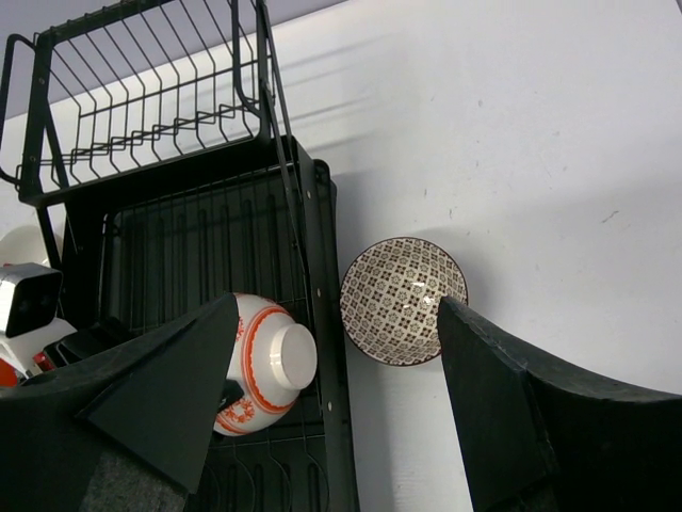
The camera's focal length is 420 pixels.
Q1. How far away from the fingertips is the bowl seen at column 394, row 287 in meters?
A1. 0.29

